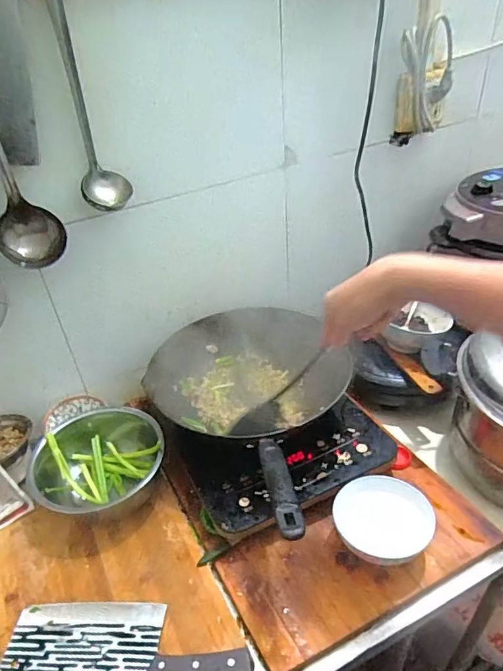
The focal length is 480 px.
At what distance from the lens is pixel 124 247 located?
33.19 inches

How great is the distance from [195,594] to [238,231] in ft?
2.083

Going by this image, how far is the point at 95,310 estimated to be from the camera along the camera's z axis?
86.5 centimetres

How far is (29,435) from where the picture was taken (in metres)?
0.836

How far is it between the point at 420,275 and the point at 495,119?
88.9 cm

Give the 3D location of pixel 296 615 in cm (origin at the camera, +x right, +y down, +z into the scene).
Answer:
(5.7, 35.0, 56.2)

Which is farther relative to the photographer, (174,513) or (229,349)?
(229,349)

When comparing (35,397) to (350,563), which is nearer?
(350,563)

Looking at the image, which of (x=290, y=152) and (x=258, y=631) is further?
(x=290, y=152)

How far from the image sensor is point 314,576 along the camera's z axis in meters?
0.608

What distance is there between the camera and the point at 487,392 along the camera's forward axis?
26.46 inches

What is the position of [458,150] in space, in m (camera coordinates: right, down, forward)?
(0.449, -0.395, 1.131)

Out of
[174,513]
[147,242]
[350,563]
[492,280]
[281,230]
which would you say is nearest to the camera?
[492,280]

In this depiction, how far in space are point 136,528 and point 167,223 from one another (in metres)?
0.512

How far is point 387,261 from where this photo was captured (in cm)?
44.0

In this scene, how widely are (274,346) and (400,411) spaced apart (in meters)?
0.262

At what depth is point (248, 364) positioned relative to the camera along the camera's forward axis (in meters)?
0.888

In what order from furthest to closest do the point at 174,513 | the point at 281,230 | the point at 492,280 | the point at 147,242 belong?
the point at 281,230, the point at 147,242, the point at 174,513, the point at 492,280

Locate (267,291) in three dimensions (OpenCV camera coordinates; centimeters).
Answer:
(3.1, -8.6, 101.8)

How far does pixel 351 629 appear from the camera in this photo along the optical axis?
548 millimetres

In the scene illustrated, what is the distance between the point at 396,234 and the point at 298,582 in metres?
0.987

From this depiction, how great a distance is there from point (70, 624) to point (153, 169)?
0.674 meters

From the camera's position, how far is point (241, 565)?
0.624 m
